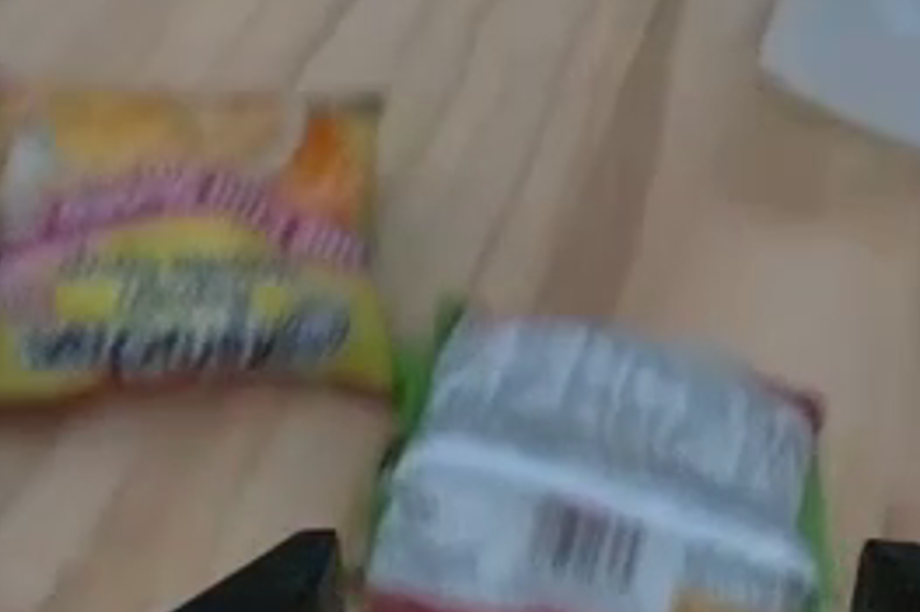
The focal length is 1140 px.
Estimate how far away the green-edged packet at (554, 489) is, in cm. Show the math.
Physical span ≈ 12.4 cm
Edge pixels: (393, 455), (823, 547)
Span in pixels = √((823 - 393)² + (547 - 455)²) = 440 px
Depth = focal length · physical span / span in pixels = 1140 · 12.4 / 440 = 32.1 cm
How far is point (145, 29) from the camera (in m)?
0.431
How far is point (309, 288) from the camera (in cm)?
34.7
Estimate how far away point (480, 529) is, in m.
0.303
